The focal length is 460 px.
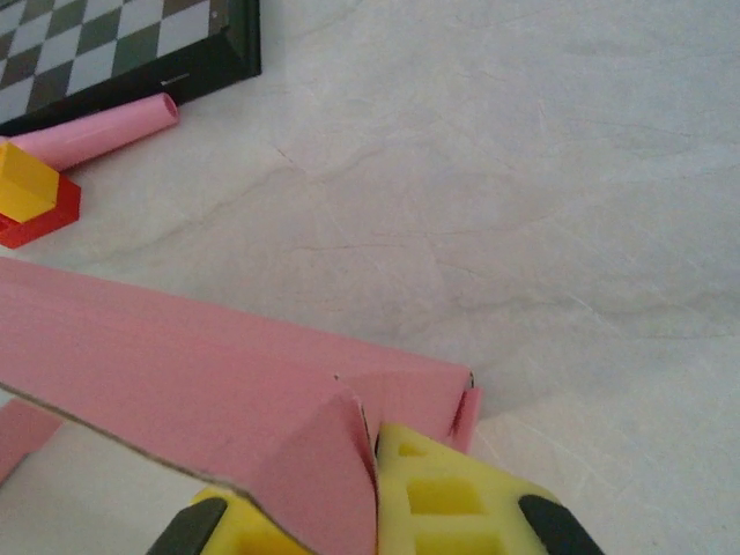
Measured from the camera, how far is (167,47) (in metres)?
0.311

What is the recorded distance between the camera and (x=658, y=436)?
0.173m

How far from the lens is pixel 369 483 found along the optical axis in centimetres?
6.9

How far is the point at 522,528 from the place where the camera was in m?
0.056

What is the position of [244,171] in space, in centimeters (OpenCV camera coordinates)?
(-7.9, -7.1, 29.9)

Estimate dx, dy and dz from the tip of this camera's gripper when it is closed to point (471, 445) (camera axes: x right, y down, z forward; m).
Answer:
(0.044, 0.036, 0.100)

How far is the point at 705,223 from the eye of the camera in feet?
0.647

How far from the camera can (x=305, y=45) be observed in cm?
32.9

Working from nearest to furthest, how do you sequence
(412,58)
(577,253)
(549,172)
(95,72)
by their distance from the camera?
(577,253)
(549,172)
(412,58)
(95,72)

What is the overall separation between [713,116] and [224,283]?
0.877 feet

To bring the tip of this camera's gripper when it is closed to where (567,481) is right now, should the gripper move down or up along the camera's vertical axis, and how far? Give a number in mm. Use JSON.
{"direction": "down", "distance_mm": 45}

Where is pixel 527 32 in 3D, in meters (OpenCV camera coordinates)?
(0.097, -0.147, 0.269)

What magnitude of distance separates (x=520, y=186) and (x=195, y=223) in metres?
0.201

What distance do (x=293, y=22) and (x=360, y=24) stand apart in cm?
6.0

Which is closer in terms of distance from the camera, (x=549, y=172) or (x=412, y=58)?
(x=549, y=172)

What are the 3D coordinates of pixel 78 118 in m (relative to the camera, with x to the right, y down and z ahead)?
(-0.217, -0.121, 0.340)

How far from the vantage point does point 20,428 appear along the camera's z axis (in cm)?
26.7

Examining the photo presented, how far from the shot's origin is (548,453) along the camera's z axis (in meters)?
0.183

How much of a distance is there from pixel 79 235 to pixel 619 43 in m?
0.370

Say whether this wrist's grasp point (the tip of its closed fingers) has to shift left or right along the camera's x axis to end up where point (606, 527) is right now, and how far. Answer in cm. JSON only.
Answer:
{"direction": "right", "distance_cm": 8.9}

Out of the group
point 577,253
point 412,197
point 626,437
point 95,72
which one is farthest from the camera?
point 95,72

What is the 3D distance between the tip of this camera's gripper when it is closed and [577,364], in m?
0.133

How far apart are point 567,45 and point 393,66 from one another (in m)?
0.103

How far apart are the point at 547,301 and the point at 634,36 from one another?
0.526ft

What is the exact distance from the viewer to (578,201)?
219 millimetres

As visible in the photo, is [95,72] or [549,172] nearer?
[549,172]

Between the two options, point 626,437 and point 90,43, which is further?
point 90,43
